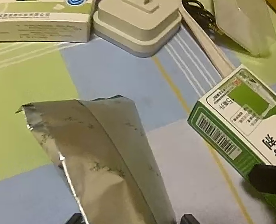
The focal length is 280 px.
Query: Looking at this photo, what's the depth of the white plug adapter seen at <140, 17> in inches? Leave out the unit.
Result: 8.8
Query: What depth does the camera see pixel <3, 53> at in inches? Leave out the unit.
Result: 8.9
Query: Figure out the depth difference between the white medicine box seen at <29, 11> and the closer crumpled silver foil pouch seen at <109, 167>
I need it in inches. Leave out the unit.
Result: 4.0
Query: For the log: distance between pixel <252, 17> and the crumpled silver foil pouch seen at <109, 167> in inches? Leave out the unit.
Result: 7.5
